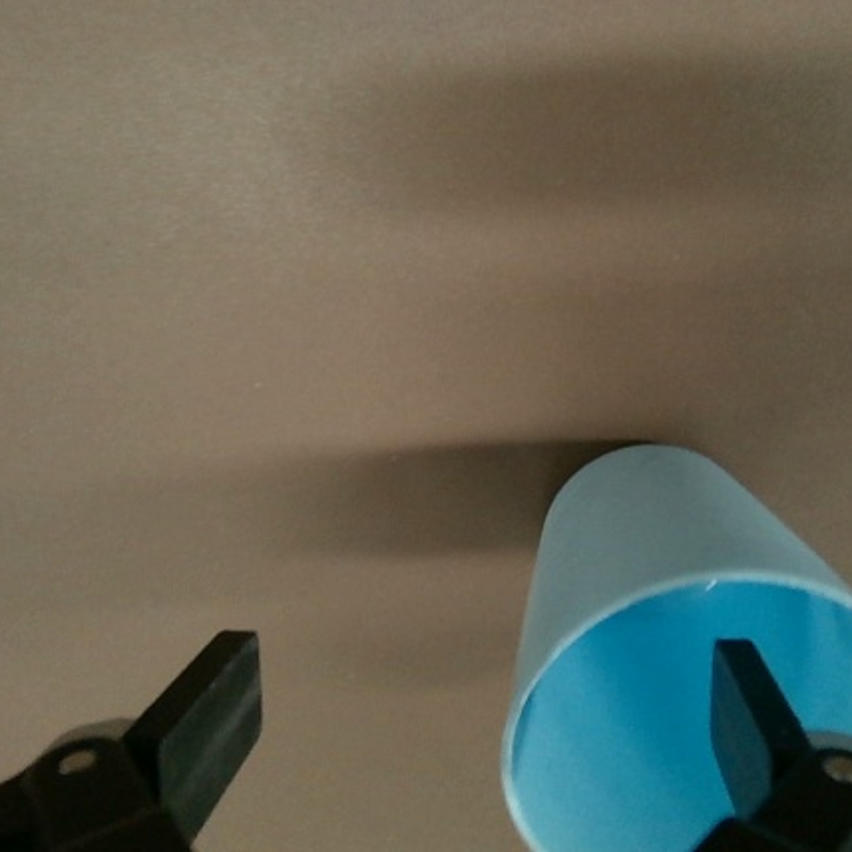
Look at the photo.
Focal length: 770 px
Operator: Report the horizontal and vertical correction that brings the gripper in line with the cup at <677, 564>.
(A) right: 3.5 cm / down: 3.3 cm (B) right: 3.5 cm / up: 3.3 cm (C) left: 3.5 cm / up: 3.3 cm (D) left: 3.5 cm / down: 3.3 cm
Robot: (B)
